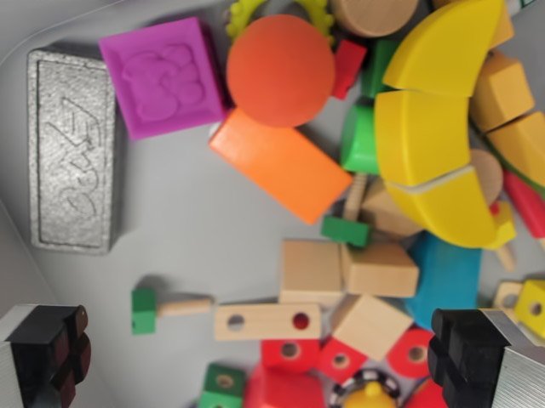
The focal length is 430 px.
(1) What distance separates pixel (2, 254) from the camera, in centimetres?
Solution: 27.5 centimetres
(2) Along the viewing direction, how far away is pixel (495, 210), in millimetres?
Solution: 285 millimetres
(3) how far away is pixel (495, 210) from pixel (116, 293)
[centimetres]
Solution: 27.7 centimetres
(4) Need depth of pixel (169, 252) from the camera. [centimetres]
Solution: 32.2 centimetres
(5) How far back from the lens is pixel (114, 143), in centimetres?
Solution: 27.2 centimetres
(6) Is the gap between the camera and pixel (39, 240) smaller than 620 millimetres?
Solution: yep
